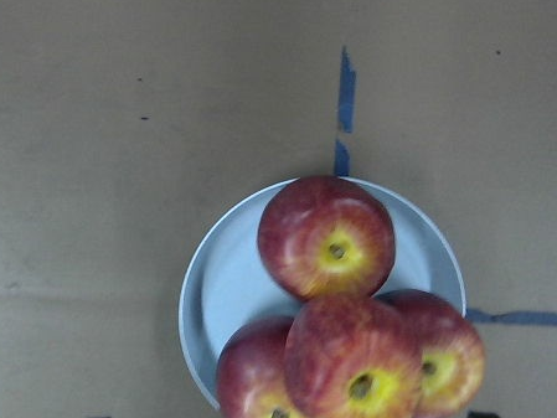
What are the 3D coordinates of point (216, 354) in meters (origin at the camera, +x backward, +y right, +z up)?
(-0.379, -0.041, -0.097)

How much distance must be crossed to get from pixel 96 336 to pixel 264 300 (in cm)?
11.6

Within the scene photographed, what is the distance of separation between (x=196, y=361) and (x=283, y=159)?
5.62 inches

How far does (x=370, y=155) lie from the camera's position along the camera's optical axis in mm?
376

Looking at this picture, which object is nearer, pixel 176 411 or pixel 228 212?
pixel 228 212

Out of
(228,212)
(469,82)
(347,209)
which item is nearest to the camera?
(347,209)

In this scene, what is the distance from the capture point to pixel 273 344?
0.331 meters

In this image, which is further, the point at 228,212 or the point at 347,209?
the point at 228,212

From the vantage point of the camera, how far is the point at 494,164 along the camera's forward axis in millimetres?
384

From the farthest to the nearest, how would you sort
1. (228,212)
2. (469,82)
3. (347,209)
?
(469,82) > (228,212) > (347,209)

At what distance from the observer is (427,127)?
14.83 inches

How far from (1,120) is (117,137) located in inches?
2.86

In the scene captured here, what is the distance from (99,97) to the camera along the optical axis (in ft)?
1.171

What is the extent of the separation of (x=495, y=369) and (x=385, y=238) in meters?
0.161

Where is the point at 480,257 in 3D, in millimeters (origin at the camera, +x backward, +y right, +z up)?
(-392, 134, -32)

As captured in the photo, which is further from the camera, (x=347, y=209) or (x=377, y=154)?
(x=377, y=154)

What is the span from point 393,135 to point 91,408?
27.3 centimetres

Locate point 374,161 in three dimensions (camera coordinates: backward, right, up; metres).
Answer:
(-0.377, 0.061, 0.030)

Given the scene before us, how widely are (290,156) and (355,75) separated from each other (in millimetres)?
65

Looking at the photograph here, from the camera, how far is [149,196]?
368 millimetres

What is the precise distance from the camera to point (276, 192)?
355 mm

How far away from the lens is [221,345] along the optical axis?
37.9cm

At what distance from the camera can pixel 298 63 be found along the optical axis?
0.364 m
